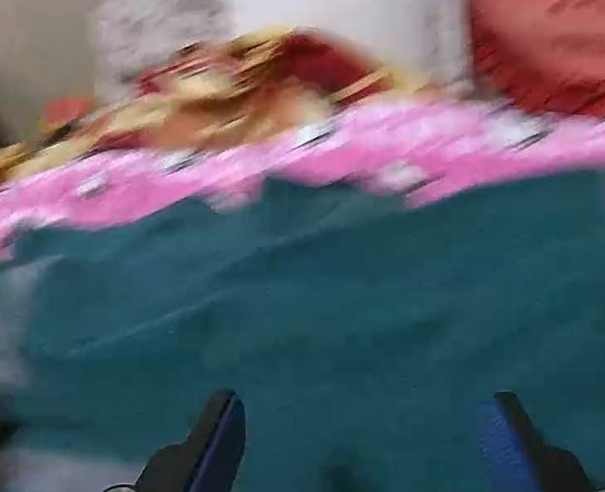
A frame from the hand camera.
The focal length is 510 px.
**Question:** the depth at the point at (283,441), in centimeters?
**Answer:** 19.2 centimeters from the camera.

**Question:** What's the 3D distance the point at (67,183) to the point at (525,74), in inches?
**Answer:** Best guess: 23.7 inches.

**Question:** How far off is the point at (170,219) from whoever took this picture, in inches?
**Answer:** The point at (170,219) sits about 13.3 inches away.

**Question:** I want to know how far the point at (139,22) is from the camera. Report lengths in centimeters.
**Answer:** The depth is 93.1 centimeters.

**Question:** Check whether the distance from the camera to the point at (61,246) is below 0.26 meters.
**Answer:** No

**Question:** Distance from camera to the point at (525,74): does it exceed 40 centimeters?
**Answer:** Yes

